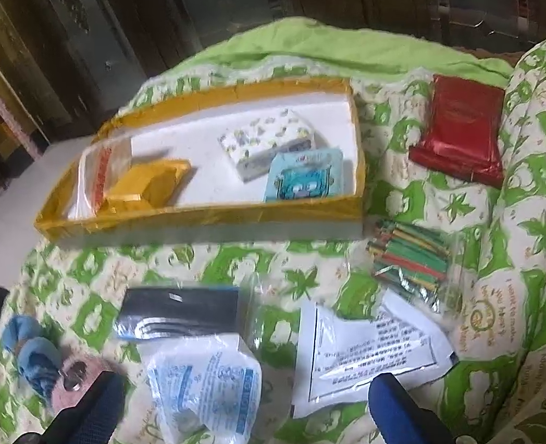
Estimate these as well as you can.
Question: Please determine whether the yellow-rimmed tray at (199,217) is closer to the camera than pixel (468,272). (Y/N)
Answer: N.

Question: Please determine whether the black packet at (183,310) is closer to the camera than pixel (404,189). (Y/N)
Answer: Y.

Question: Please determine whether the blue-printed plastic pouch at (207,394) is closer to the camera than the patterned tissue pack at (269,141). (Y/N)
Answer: Y.

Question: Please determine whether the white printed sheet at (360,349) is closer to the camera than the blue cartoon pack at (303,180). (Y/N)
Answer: Y.

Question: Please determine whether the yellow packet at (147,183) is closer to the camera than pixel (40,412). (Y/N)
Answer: N.

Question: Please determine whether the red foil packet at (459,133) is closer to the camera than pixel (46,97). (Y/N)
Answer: Y.

